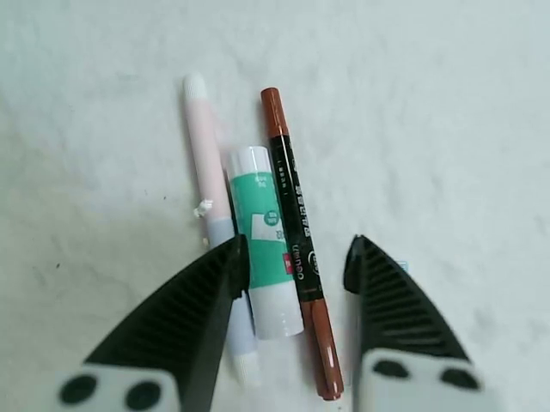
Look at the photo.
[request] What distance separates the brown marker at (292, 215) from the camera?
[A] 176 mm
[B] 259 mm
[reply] A
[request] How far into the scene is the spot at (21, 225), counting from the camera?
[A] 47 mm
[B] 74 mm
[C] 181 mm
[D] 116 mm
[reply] C
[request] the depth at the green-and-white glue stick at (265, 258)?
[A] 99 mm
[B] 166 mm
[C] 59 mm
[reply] B
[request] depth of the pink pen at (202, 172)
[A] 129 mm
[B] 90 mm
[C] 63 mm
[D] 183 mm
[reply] D
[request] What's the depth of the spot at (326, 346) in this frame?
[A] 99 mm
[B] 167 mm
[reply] B
